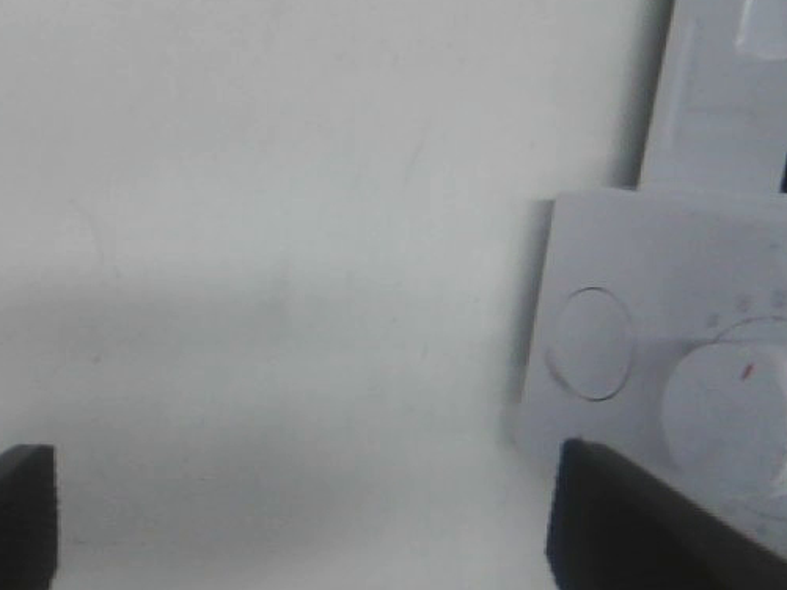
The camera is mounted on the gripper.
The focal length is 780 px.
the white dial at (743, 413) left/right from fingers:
right 0.103 metres
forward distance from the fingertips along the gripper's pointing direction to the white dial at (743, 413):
0.059 metres
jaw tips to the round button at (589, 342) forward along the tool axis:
0.129 metres
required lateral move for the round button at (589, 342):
right
